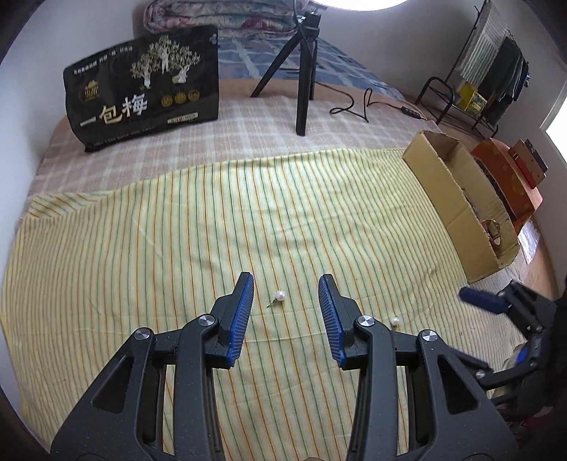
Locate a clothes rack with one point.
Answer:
(486, 71)

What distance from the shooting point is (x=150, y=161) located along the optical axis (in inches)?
9.05

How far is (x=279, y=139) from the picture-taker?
0.954 ft

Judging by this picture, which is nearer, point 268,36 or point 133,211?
point 133,211

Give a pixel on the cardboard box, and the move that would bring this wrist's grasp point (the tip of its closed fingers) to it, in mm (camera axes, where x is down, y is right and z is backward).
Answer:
(457, 199), offset (-69, 243, -103)

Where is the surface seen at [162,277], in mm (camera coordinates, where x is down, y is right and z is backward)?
(47, -107, -167)

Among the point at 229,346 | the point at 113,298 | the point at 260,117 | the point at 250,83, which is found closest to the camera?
the point at 229,346

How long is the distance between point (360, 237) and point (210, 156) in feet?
0.661

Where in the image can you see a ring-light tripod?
(303, 71)

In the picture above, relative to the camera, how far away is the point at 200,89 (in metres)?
0.247

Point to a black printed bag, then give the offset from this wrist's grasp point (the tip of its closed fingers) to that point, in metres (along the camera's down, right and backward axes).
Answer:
(142, 85), offset (-0.220, -0.190, -0.072)

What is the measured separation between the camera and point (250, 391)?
135 mm

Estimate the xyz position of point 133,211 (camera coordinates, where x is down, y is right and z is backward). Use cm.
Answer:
(-1.3, -15.8, -19.0)

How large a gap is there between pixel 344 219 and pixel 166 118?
275 mm

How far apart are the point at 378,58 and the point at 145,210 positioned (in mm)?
1969

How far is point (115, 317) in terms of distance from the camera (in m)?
0.135

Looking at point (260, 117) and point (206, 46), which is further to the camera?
point (260, 117)

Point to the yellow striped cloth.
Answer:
(177, 231)

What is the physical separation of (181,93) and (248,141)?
0.123m

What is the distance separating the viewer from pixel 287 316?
174 millimetres

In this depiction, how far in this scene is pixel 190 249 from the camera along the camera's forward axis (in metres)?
0.187

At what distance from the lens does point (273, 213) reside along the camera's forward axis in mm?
224
